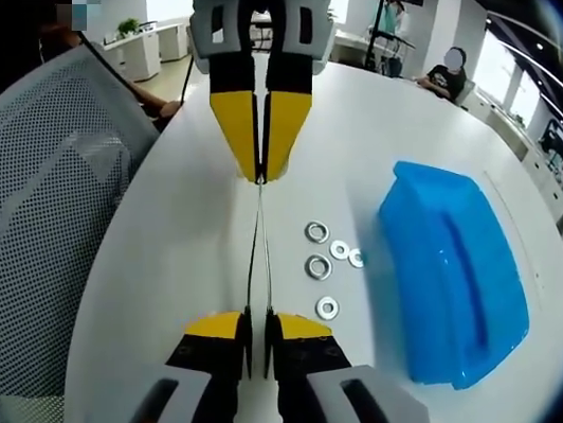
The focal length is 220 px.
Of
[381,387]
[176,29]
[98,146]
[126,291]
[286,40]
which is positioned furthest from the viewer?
[176,29]

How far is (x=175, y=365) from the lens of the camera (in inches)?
2.06

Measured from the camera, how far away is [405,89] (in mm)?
524

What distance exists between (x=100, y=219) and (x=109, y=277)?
0.084 m

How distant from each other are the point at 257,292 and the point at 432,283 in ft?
0.370

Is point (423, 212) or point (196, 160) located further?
point (196, 160)

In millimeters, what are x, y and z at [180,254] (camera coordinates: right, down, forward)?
(-71, 31, 144)

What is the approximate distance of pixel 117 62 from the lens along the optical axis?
2.039 meters

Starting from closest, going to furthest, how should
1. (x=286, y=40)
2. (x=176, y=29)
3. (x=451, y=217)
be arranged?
(x=286, y=40)
(x=451, y=217)
(x=176, y=29)

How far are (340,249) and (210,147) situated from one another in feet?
0.541

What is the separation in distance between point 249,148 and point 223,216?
0.080m

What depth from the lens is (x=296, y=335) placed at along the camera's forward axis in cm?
8.3

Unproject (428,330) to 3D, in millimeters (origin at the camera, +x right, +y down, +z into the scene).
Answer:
(95, 74, 105)

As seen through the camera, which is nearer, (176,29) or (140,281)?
(140,281)

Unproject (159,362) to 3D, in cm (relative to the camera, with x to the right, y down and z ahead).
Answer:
(-7.0, 9.0, 9.6)

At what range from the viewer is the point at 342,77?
461 mm

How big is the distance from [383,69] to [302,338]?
98.72 inches

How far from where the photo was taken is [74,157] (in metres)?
0.134

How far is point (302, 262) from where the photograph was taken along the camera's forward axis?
0.507ft

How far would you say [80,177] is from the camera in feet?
0.470

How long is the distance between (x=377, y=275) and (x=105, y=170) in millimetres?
265

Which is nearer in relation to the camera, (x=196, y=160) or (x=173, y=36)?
(x=196, y=160)

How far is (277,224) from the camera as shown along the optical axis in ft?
0.565
